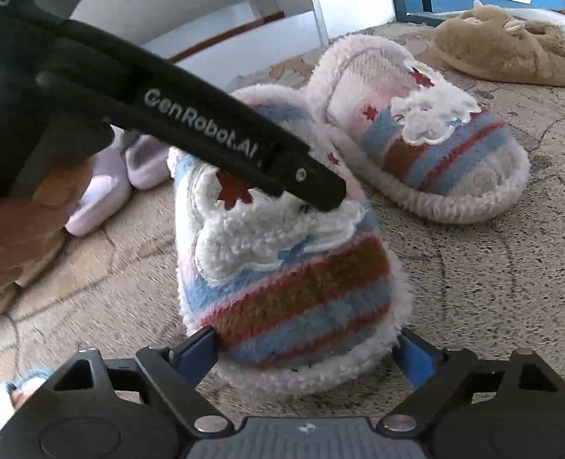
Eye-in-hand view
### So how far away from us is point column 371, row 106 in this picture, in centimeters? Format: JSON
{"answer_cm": 20.4}

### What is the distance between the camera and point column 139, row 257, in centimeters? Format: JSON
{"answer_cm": 27.7}

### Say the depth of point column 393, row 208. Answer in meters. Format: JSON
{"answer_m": 0.226}

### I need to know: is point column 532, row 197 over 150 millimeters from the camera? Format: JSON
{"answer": true}

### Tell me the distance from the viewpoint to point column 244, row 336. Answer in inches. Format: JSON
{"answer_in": 4.6}

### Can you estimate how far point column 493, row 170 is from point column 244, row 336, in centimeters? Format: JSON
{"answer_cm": 17.1}

